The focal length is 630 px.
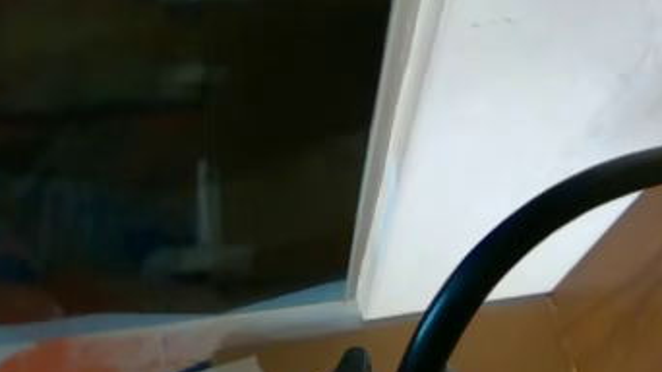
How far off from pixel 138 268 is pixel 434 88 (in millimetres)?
659

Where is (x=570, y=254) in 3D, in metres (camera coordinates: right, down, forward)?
(0.389, 0.112, 0.994)

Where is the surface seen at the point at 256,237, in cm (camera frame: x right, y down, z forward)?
(-11.4, 8.0, 99.8)

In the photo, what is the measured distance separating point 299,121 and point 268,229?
21.3 centimetres

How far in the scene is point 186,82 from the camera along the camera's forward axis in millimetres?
807

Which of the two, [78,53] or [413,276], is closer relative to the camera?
[78,53]

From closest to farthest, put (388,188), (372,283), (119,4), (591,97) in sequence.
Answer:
(591,97)
(388,188)
(119,4)
(372,283)

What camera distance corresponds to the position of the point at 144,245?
39.17 inches

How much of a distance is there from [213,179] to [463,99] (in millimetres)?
434

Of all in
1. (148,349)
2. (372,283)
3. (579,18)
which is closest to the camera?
(579,18)

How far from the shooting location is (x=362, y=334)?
1.102 m

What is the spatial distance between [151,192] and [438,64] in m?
0.523

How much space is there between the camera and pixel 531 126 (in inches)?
25.29

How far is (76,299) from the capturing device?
3.569 feet

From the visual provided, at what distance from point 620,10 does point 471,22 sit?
0.130m

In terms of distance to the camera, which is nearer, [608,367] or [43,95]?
[43,95]

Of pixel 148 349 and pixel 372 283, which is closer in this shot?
pixel 372 283

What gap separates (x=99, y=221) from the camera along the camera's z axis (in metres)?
0.951

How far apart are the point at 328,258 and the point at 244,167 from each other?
9.58 inches

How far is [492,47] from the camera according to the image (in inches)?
20.69

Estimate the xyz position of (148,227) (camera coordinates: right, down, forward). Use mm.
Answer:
(-272, 62, 969)

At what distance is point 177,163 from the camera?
87.8cm

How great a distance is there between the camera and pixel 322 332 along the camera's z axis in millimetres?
1104
